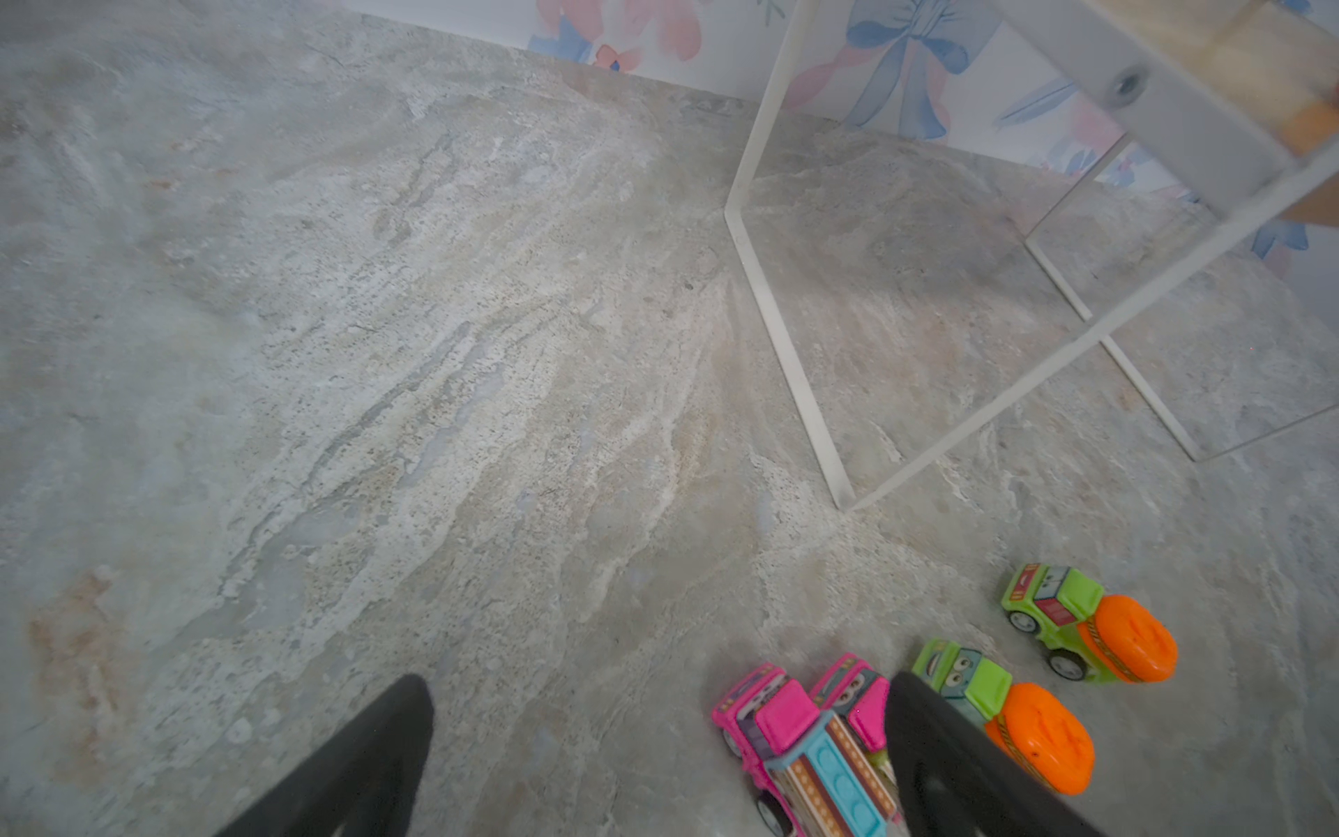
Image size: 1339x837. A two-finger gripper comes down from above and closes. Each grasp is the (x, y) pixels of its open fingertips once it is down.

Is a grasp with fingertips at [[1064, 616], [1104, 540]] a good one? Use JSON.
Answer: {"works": false, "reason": "finger_hits_object"}

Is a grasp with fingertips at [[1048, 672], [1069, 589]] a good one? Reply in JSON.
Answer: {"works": true}

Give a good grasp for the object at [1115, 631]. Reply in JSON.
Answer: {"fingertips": [[1003, 579], [1119, 684]]}

